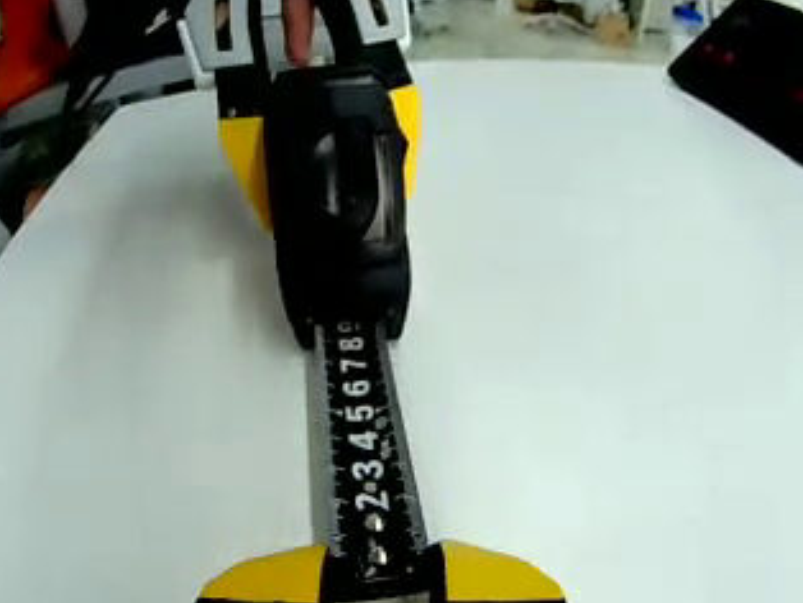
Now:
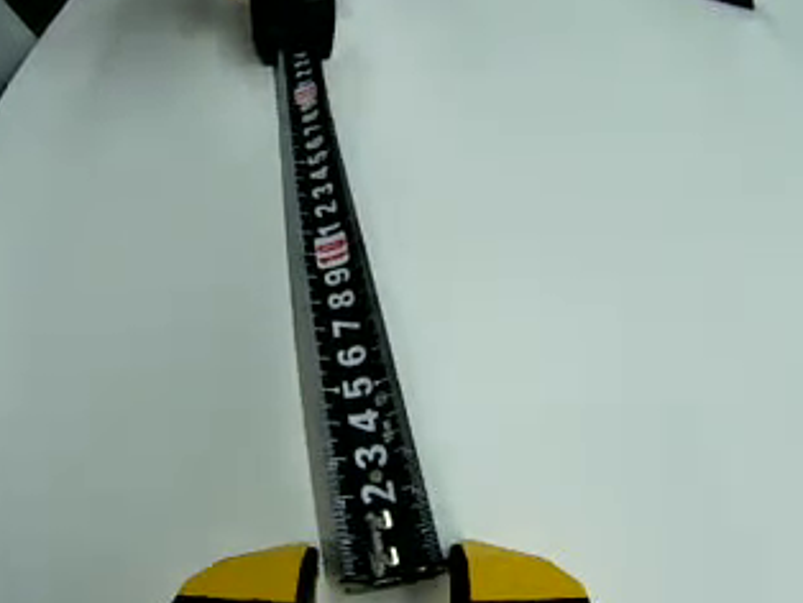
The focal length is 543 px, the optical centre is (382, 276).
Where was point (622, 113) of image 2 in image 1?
[792, 390]
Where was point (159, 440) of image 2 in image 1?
out of view
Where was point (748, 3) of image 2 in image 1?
out of view
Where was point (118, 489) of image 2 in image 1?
out of view
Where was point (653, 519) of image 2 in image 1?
out of view
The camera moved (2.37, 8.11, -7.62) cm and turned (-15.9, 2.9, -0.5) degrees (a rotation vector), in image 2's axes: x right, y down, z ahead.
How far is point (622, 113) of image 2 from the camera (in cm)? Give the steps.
Match in image 1: (792, 390)
Lens distortion: too large to triangulate
Estimated depth ≈ 24.8 cm
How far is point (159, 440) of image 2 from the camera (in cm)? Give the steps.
Match in image 1: out of view, so can't triangulate
Estimated depth ≈ 14.5 cm
